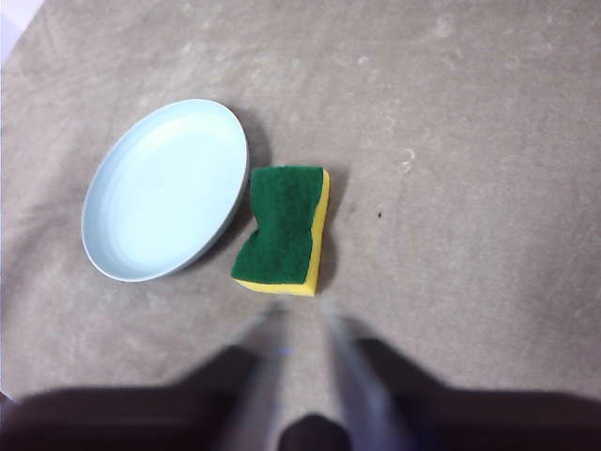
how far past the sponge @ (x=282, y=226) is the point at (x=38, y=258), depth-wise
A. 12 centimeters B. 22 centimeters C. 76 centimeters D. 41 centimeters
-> B
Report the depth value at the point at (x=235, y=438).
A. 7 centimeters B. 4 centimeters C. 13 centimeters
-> A
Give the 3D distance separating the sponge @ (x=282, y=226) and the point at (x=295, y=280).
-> 4 centimeters
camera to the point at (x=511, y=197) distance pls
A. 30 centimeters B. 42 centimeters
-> A
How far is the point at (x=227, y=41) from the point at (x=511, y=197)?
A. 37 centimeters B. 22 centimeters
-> A
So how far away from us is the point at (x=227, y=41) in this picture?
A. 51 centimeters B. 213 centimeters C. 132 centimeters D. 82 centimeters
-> A
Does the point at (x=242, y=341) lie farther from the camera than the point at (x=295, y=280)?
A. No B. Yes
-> A
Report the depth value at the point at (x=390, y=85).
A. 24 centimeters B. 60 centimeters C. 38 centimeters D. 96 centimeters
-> C
